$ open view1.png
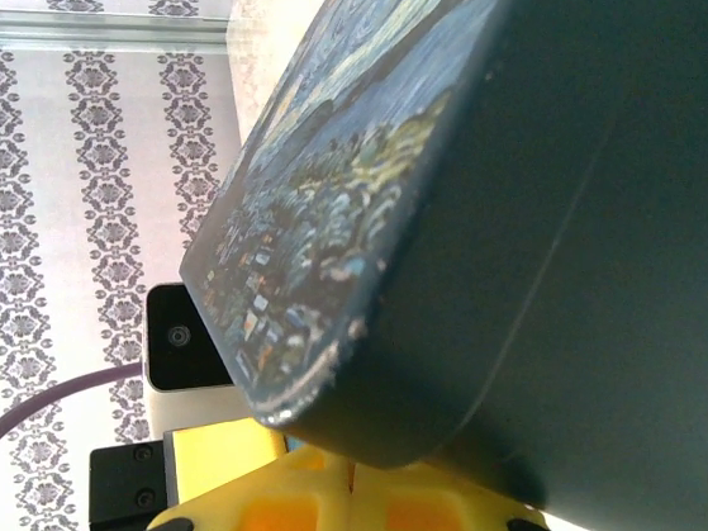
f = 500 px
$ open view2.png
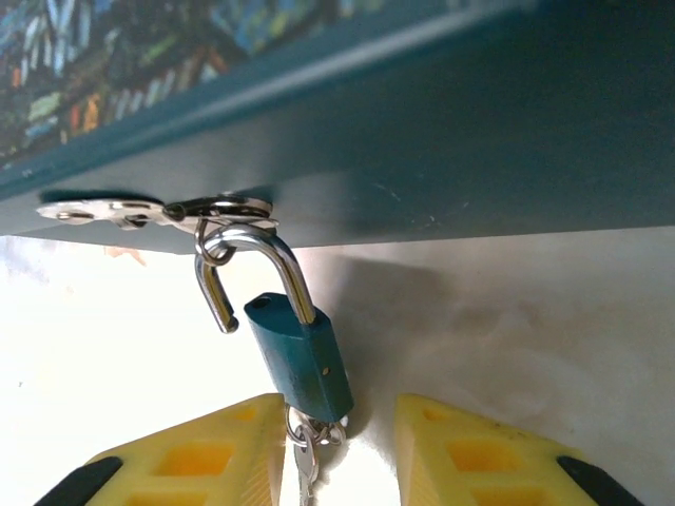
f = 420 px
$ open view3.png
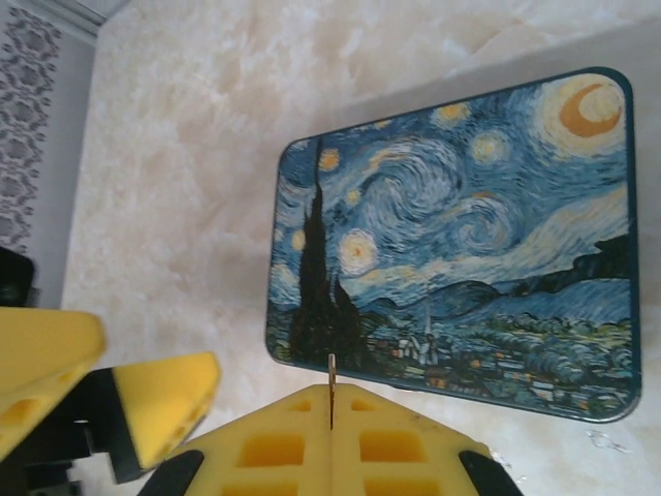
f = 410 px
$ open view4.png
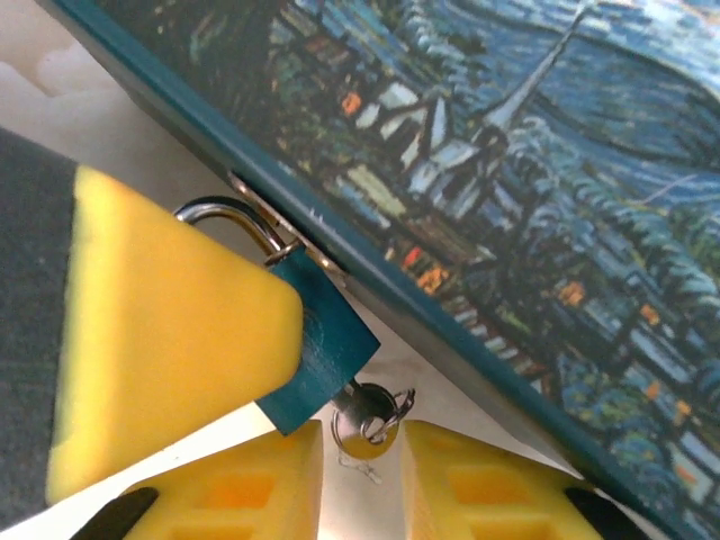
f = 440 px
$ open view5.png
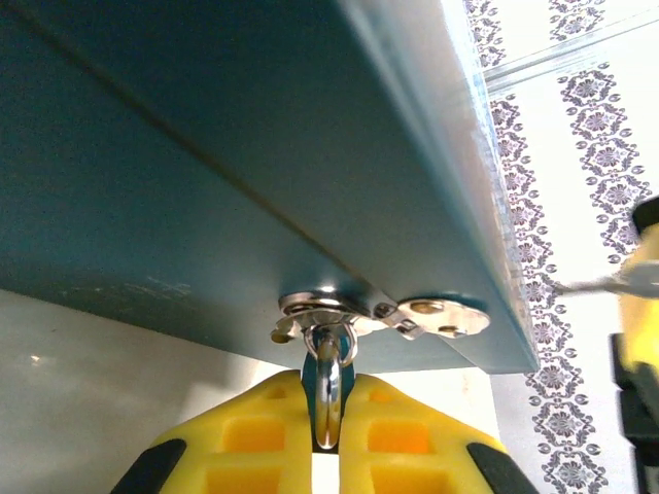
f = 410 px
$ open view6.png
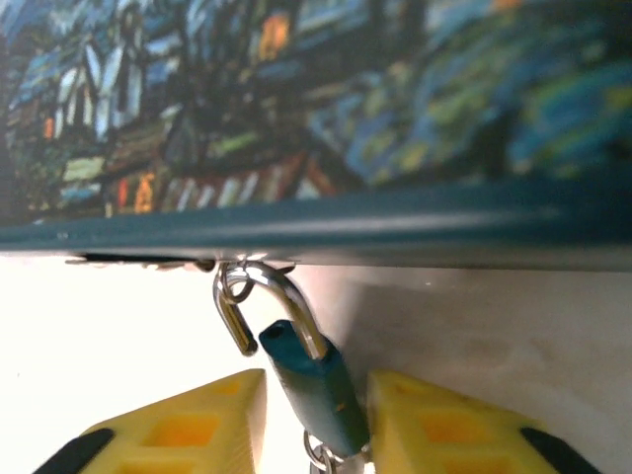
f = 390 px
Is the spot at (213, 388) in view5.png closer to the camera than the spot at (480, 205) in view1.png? No
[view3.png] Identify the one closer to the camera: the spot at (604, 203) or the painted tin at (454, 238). spot at (604, 203)
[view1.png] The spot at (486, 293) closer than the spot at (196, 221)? Yes
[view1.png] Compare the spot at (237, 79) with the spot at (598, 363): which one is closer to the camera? spot at (598, 363)
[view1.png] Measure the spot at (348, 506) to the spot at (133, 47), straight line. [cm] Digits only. 86.6
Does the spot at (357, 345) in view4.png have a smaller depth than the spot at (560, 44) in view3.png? Yes
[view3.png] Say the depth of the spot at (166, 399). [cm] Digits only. 21.4
